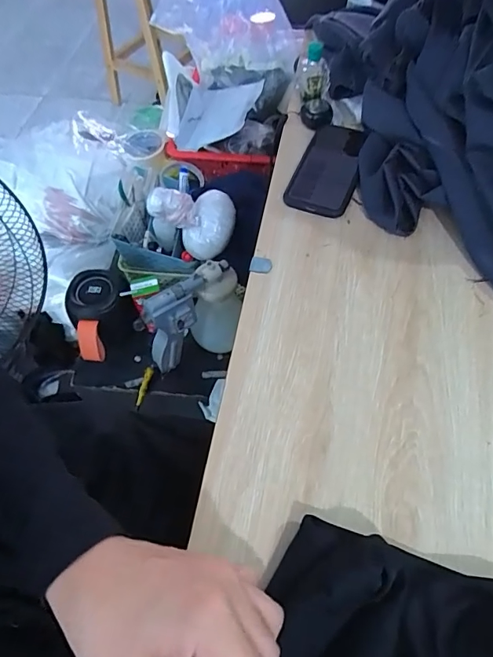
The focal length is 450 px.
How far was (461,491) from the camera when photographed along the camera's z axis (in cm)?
36.9

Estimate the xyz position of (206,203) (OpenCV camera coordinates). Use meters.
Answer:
(-0.071, -0.219, 0.780)

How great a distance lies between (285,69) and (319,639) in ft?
3.50

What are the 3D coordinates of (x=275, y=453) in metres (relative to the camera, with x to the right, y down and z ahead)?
(0.026, 0.111, 0.396)

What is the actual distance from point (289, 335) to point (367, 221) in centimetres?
18.9

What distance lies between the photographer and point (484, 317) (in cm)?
45.2

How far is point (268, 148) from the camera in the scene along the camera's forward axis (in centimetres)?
89.9

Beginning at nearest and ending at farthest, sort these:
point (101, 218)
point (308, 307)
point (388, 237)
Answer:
point (308, 307)
point (388, 237)
point (101, 218)

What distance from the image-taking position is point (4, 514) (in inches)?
14.43

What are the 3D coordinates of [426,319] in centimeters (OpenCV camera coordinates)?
(18.7, -0.9, 45.8)

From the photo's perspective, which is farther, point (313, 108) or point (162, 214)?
point (162, 214)

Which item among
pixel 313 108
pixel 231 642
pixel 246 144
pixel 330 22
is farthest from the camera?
pixel 246 144

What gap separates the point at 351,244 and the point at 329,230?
1.31 inches

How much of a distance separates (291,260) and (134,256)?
450 mm

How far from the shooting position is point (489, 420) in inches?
15.63

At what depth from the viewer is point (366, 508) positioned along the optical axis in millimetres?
365

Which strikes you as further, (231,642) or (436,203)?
(436,203)

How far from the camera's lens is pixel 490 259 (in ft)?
1.56

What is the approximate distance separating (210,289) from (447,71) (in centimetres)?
42.7

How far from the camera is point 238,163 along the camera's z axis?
93.6 cm

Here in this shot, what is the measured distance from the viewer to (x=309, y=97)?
624 mm

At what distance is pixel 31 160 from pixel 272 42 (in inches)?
30.43

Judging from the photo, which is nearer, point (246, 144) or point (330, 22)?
point (330, 22)
